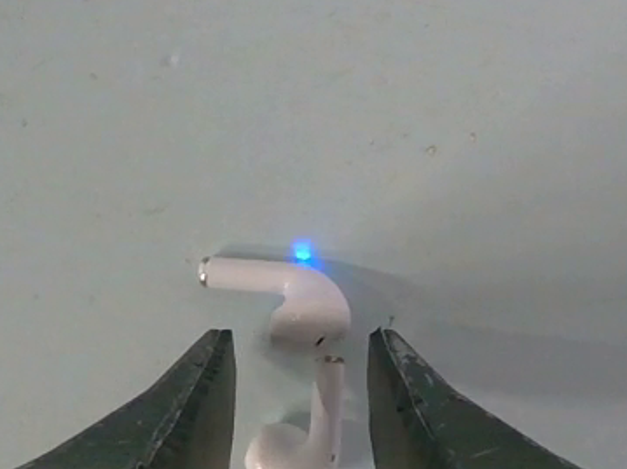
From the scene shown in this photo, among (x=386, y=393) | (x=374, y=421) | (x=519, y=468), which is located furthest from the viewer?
(x=374, y=421)

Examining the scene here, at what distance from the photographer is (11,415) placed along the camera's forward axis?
0.161 m

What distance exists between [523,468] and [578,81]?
9.1cm

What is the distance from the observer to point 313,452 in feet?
0.514

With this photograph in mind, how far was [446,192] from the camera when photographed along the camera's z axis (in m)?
0.150

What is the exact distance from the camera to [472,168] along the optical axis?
14.9 cm

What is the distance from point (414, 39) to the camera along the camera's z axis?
14.5cm

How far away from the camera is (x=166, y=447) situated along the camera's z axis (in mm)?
86

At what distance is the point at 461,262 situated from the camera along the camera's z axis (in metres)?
0.153

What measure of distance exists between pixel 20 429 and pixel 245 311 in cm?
5.7

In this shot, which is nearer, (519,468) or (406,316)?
(519,468)

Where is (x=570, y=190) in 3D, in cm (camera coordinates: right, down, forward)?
(5.1, -0.9, 15.0)

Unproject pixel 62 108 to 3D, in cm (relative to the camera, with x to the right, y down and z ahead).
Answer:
(-5.0, -2.5, 14.8)

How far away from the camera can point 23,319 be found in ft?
0.514

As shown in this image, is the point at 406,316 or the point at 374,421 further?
the point at 406,316

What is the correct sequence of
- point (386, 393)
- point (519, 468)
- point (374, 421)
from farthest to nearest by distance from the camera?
1. point (374, 421)
2. point (386, 393)
3. point (519, 468)

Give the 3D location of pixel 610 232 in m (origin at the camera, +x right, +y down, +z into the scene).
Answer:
(0.060, 0.000, 0.152)

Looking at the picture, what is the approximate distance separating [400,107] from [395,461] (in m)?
0.073

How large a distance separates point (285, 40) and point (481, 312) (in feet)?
0.221

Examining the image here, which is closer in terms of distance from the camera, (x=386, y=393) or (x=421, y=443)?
(x=421, y=443)

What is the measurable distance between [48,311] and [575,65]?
0.117m

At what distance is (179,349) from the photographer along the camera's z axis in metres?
0.157
